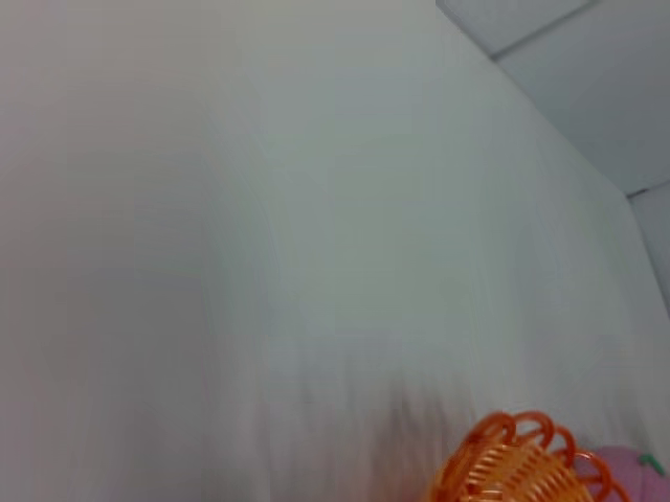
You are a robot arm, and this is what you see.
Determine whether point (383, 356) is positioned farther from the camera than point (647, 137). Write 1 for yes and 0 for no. 0
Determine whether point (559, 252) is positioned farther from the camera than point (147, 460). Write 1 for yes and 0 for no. 1
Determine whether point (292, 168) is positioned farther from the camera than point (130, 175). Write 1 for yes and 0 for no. 1
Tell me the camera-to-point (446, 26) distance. 463 mm
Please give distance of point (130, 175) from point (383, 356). 125 mm
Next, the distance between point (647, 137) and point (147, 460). 648 mm
